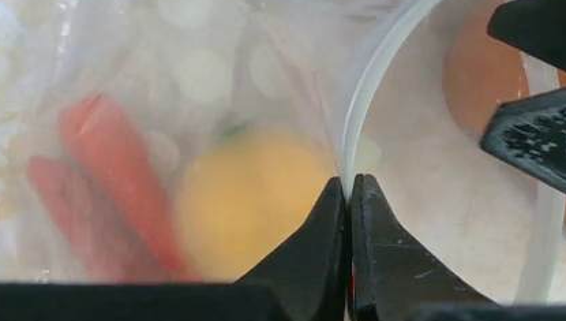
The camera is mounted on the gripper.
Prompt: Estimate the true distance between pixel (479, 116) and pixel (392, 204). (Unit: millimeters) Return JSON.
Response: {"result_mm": 88}

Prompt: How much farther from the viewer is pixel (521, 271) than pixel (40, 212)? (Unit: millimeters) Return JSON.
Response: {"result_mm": 72}

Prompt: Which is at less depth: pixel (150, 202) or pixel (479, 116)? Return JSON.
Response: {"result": "pixel (150, 202)"}

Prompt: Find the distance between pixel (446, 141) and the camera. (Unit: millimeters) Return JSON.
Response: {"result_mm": 428}

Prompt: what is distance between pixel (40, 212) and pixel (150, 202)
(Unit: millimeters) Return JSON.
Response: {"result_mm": 64}

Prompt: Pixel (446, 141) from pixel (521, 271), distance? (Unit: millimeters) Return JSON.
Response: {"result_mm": 110}

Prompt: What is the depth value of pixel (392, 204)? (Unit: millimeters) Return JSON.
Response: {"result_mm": 410}

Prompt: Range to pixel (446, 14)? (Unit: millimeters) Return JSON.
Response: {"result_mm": 445}

